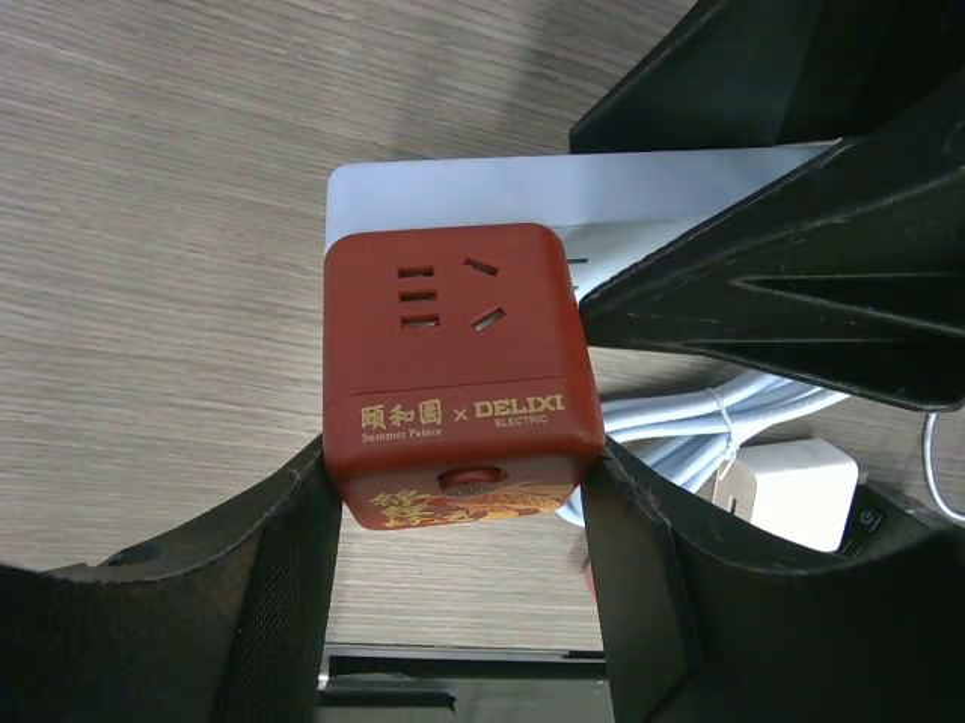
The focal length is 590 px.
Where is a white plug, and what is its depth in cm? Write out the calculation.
Location: (792, 488)
Opposite edges: (731, 465), (849, 504)
Apparent span = √((849 − 731)² + (504 − 465)²) = 124 px
Physical span ≈ 5.9 cm
Distance = focal length × physical span / apparent span = 590 × 5.9 / 124 = 28.1 cm
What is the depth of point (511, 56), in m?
0.213
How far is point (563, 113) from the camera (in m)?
0.224
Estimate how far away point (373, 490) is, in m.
0.119
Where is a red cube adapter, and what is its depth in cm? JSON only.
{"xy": [463, 417], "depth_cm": 11.4}
